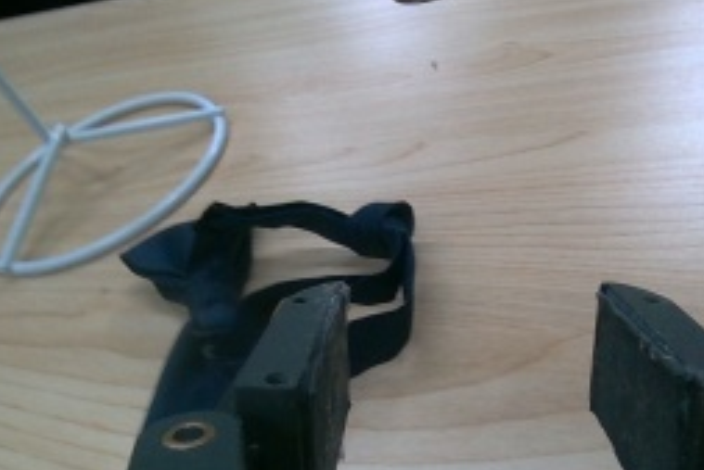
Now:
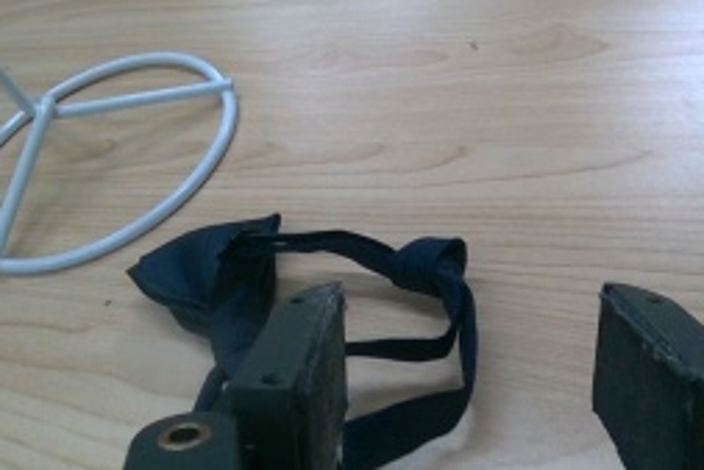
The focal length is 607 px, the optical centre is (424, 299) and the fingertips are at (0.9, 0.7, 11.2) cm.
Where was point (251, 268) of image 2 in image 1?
[226, 240]
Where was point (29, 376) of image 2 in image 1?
[31, 355]
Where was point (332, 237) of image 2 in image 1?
[293, 208]
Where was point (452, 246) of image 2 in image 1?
[396, 207]
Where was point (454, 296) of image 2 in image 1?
[396, 243]
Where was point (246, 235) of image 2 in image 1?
[219, 206]
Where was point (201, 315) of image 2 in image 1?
[179, 281]
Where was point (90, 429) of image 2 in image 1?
[81, 391]
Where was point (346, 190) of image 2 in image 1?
[316, 184]
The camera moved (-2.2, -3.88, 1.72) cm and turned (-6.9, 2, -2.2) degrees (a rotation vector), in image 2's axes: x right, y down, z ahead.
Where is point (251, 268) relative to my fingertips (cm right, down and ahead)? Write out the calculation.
Same point in image 1: (226, 240)
Lens distortion: small
Corrected for the turn = (226, 240) rotated by (6.9, -2, 2.2) degrees = (202, 155)
Disparity in y = 155 − 268 = -113 px
Pixels from centre = 155 − 299 = -144 px
Depth = (focal length × move down − pixels from centre × move ahead) / disparity = (607 × (-3.88) − (-144) × 1.72) / (-113) = (-2355.16 − (-247.68)) / (-113) = -2107.48 / (-113) = 18.7 cm
Right of the camera = (x − centre x) × depth / focal length = (251 − 424) × 18.7 / 607 = -5.3 cm
Down from the camera = (y − centre y) × depth / focal length = (268 − 299) × 18.7 / 607 = -1.0 cm
From the fingertips = (right, down, depth) − fingertips = (-5.3, -1.0, 18.7) − (0.9, 0.7, 11.2) = (-6.2, -1.7, 7.5) cm
Is that point where the fingertips would close? no
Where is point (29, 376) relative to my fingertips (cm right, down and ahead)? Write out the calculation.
Same point in image 1: (31, 355)
Lens distortion: small
Corrected for the turn = (31, 355) rotated by (6.9, -2, 2.2) degrees = (1, 266)
Disparity in y = 266 − 376 = -110 px
Pixels from centre = 266 − 299 = -33 px
Depth = (focal length × move down − pixels from centre × move ahead) / disparity = (607 × (-3.88) − (-33) × 1.72) / (-110) = (-2355.16 − (-56.76)) / (-110) = -2298.4 / (-110) = 20.9 cm
Right of the camera = (x − centre x) × depth / focal length = (29 − 424) × 20.9 / 607 = -13.6 cm
Down from the camera = (y − centre y) × depth / focal length = (376 − 299) × 20.9 / 607 = 2.7 cm
From the fingertips = (right, down, depth) − fingertips = (-13.6, 2.7, 20.9) − (0.9, 0.7, 11.2) = (-14.5, 2.0, 9.7) cm
Is that point where the fingertips would close? no
